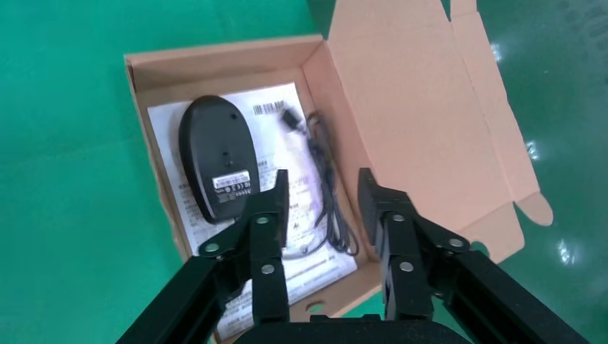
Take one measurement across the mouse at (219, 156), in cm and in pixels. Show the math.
Actual size ≈ 5.7 cm
Edges: (183, 167), (253, 147)
Size in pixels = √((253 − 183)² + (167 − 147)²) = 73 px
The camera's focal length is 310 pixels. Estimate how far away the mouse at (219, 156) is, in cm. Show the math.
Distance from the camera = focal length × actual size / size in pixels = 310 × 5.7 / 73 = 24.2 cm
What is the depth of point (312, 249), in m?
0.304
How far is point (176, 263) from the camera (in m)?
0.254
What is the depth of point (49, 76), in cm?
23.8
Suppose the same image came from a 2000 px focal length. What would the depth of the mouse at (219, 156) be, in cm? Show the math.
Distance from the camera = focal length × actual size / size in pixels = 2000 × 5.7 / 73 = 156.2 cm
